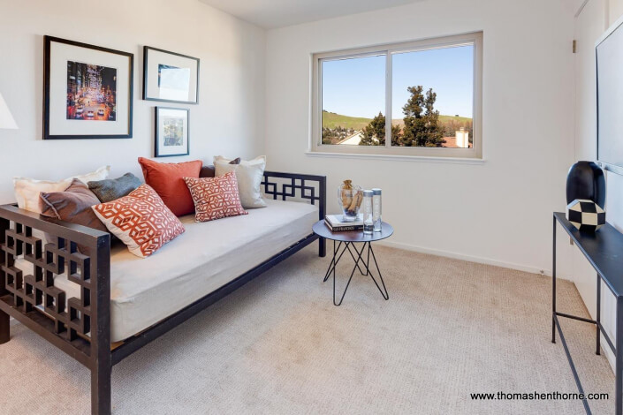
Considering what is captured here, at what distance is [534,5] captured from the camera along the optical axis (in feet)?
9.31

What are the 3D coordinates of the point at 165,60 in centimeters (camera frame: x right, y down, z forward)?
(-126, -127, 303)

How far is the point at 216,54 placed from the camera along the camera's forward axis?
3.59 meters

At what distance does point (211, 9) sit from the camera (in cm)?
347

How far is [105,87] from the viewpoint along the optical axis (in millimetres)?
2596

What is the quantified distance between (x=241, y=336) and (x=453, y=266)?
208 cm

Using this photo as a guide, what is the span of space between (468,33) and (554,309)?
2493 mm

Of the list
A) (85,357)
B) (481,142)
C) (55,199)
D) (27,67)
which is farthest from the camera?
(481,142)

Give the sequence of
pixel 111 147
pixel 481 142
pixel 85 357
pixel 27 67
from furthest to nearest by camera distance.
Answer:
pixel 481 142 → pixel 111 147 → pixel 27 67 → pixel 85 357

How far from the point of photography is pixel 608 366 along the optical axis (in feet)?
5.77

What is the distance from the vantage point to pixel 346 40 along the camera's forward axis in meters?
3.78

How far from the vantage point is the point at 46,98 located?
2262 millimetres

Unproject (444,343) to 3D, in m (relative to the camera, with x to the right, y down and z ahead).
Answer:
(0.76, 0.77, 2.00)

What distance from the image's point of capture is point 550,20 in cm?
278

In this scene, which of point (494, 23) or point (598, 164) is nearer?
point (598, 164)

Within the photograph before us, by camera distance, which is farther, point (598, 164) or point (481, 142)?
point (481, 142)

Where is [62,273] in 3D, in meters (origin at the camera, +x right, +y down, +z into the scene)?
(-1.12, 0.30, 1.58)

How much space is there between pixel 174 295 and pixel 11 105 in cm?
159

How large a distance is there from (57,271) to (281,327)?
3.98ft

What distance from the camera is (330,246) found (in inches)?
151

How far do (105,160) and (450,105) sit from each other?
3099 millimetres

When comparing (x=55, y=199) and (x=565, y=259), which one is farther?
(x=565, y=259)

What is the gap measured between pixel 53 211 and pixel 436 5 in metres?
3.45
